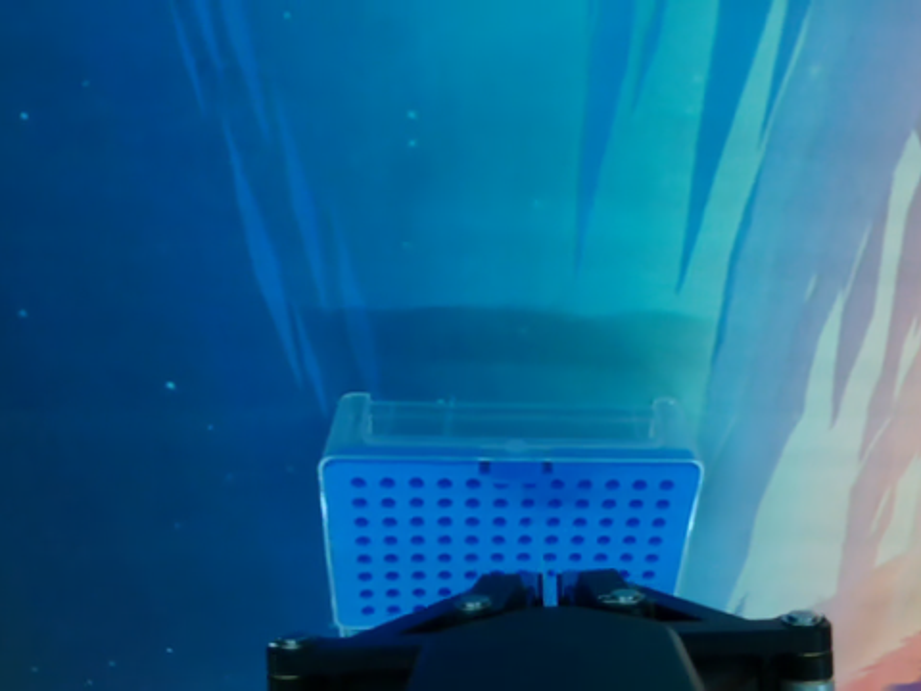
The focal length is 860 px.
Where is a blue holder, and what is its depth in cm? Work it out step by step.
Location: (471, 490)
Endpoints: (324, 516), (699, 470)
Apparent size = √((699 - 324)² + (516 - 470)²) = 378 px
Physical size ≈ 12.4 cm
Distance = focal length × physical size / apparent size = 860 × 12.4 / 378 = 28.2 cm
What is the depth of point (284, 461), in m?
0.313
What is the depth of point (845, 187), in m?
0.264
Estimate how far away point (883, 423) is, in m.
0.320
